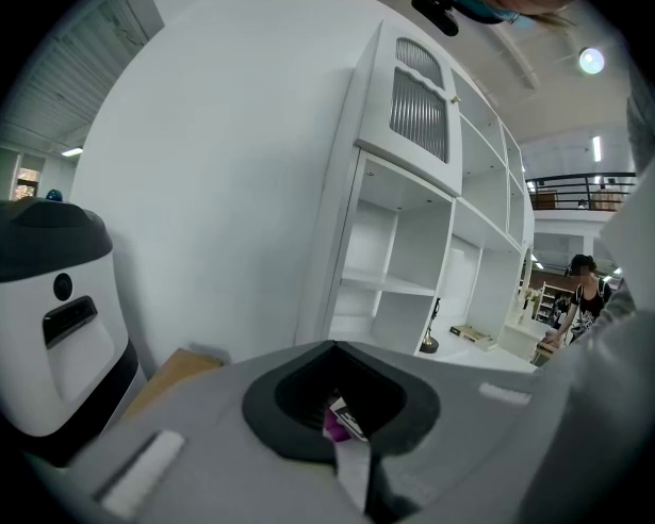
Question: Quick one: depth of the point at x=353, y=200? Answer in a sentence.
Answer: The z-distance from the camera to the point at x=353, y=200 is 26.9cm.

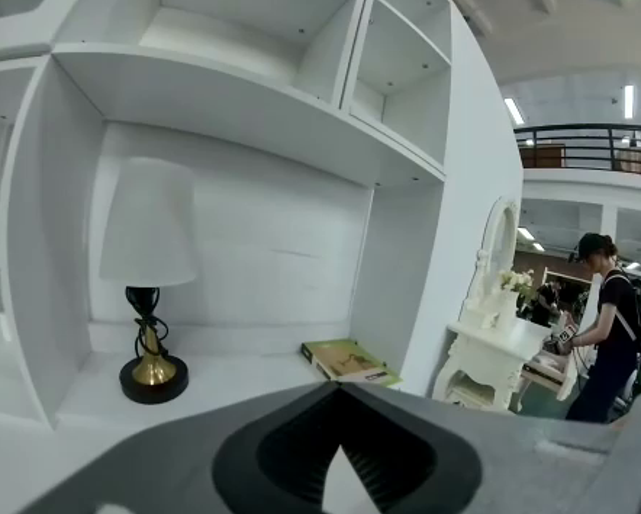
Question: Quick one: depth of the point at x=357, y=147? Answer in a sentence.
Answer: The z-distance from the camera to the point at x=357, y=147 is 38.0cm.

